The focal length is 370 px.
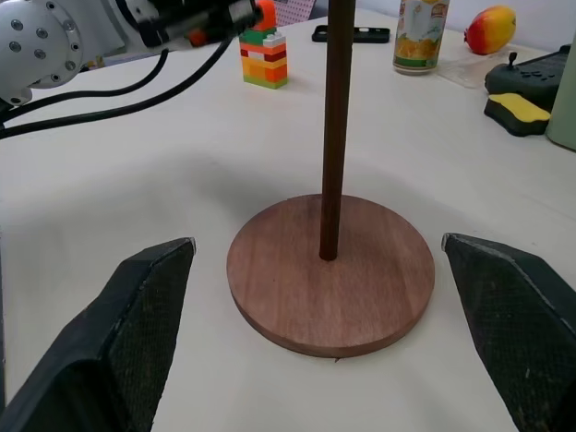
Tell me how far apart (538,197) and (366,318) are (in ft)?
0.690

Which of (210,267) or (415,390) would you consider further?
(210,267)

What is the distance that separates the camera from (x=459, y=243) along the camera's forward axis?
9.6 centimetres

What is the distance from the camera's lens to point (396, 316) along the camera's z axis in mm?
215

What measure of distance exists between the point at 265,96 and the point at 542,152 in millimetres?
329

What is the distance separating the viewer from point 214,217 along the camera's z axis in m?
0.298

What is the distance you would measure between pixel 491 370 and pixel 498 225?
0.239 meters

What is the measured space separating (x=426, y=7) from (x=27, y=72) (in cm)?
46.4

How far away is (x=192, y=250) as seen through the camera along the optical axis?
0.329 ft

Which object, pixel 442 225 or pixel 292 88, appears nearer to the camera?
pixel 442 225

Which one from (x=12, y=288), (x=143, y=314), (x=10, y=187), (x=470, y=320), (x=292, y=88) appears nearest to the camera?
(x=143, y=314)

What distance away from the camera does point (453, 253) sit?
99mm

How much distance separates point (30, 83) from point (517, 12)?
706 mm

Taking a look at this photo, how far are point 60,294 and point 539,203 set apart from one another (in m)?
0.376

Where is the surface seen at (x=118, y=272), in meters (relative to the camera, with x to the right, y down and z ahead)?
(-0.034, 0.012, 0.073)

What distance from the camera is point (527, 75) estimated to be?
0.441 m

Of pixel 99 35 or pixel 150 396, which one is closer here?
pixel 150 396

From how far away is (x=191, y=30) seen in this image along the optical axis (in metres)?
0.184

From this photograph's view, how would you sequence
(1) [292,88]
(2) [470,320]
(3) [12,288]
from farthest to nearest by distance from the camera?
1. (1) [292,88]
2. (3) [12,288]
3. (2) [470,320]

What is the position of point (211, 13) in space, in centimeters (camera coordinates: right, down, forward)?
(-3.9, -10.3, 18.2)

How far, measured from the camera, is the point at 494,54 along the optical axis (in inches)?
23.18

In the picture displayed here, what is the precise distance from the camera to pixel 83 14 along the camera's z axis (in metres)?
0.214

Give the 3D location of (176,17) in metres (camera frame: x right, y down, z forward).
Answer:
(-0.055, -0.099, 0.178)
